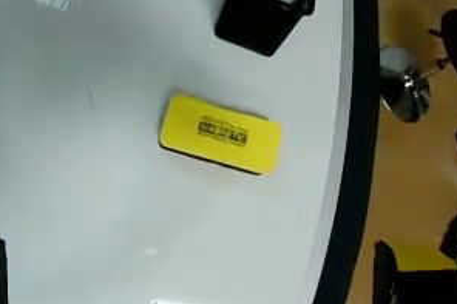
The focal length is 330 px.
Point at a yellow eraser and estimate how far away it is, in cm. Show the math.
Location: (201, 128)
Edge pixels: (165, 118), (278, 151)
Span in pixels = √((278 − 165)² + (151 − 118)²) = 118 px
Actual span ≈ 10.9 cm
Distance = focal length × actual span / span in pixels = 330 × 10.9 / 118 = 30.5 cm
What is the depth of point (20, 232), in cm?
26.9
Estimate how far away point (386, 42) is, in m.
1.38
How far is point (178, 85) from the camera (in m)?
0.33
